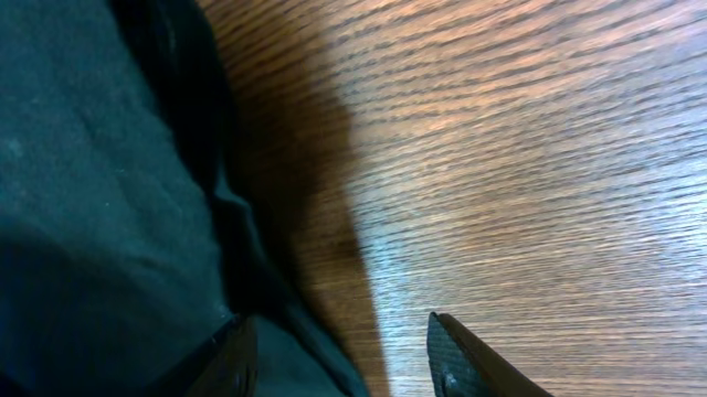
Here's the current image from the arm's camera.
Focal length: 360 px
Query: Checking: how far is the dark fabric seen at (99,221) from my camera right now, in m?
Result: 0.138 m.
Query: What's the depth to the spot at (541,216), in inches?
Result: 3.8 in.
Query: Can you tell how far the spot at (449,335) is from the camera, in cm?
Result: 7.8 cm.
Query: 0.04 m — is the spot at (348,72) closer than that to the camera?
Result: No.
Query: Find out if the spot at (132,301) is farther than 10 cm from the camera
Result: Yes.
